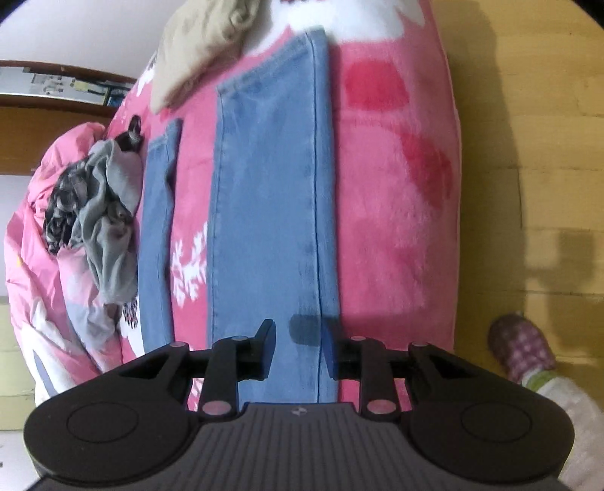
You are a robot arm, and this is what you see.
Input: Locate the yellow wooden floor and estimate the distance from the camera (inches).
Output: (529, 151), 16.2 inches
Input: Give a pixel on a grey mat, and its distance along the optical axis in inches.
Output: No grey mat in view, so I can't say.
Input: At which pixel can you see a crumpled grey garment, and how far away, in inches?
Output: (110, 227), 15.1 inches
Input: Could you estimate how far pixel (426, 294) is from the camera?
Output: Around 5.9 inches.
